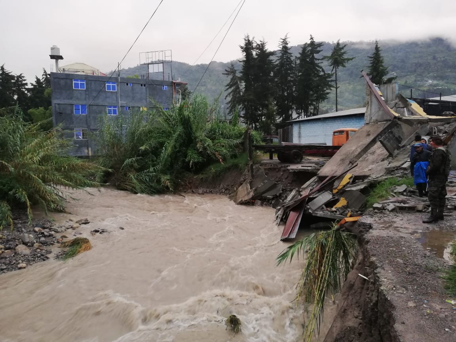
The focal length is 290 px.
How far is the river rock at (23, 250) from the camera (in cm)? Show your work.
Endpoints: (15, 247), (30, 252)
Physical size ≈ 31.2 cm
Size in pixels = √((30 - 15)² + (252 - 247)²) = 16 px
Distance from the camera = focal length · physical size / size in pixels = 290 · 31.2 / 16 = 565.5 cm
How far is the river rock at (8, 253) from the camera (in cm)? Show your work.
Endpoints: (0, 255), (14, 251)
Physical size ≈ 28.5 cm
Size in pixels = √((14 - 0)² + (255 - 251)²) = 15 px
Distance from the camera = focal length · physical size / size in pixels = 290 · 28.5 / 15 = 551.0 cm
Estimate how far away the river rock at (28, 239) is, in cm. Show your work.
Endpoints: (20, 239), (34, 239)
Physical size ≈ 28.9 cm
Size in pixels = 34 - 20 = 14 px
Distance from the camera = focal length · physical size / size in pixels = 290 · 28.9 / 14 = 598.6 cm
